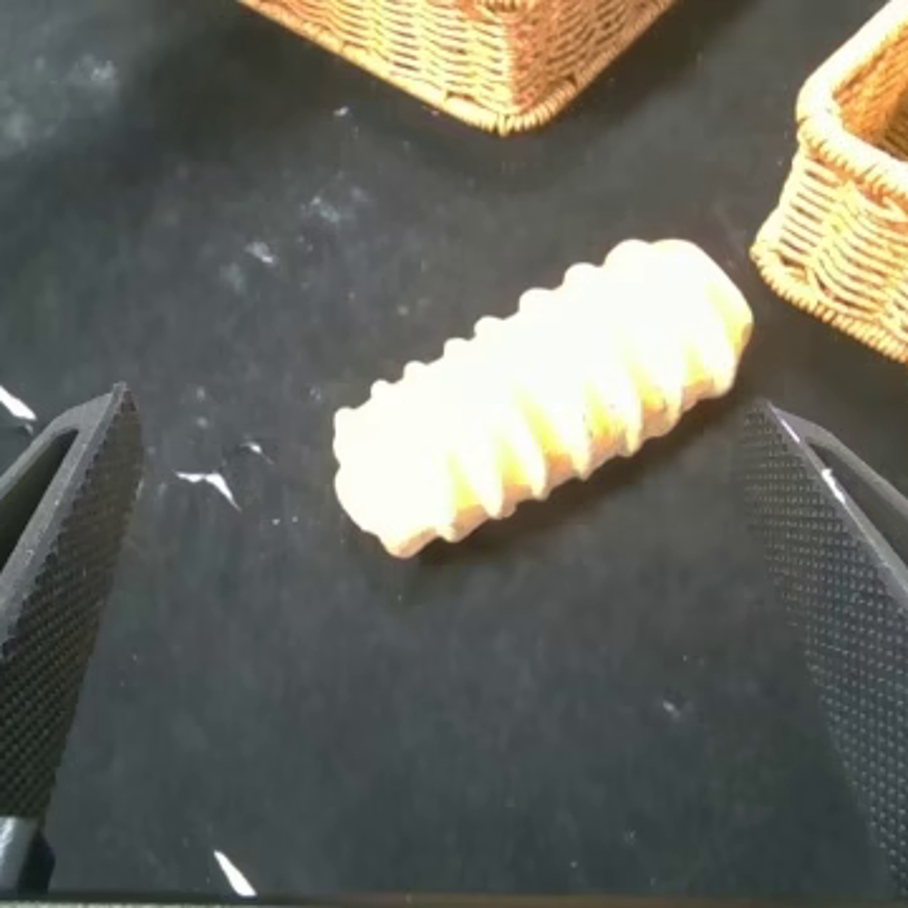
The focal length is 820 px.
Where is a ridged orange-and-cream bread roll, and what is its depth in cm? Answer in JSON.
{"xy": [573, 377], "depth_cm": 25.6}
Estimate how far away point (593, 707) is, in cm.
24.3
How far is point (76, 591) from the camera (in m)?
0.102
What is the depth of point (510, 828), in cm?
23.2
